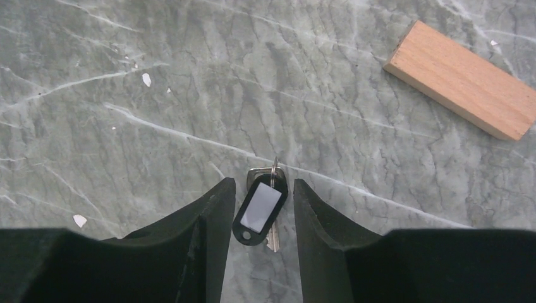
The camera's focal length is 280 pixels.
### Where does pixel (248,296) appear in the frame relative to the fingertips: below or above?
below

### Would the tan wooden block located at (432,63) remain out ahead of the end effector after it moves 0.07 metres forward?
no

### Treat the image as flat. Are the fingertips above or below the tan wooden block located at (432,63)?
below

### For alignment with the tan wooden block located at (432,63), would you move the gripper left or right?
right

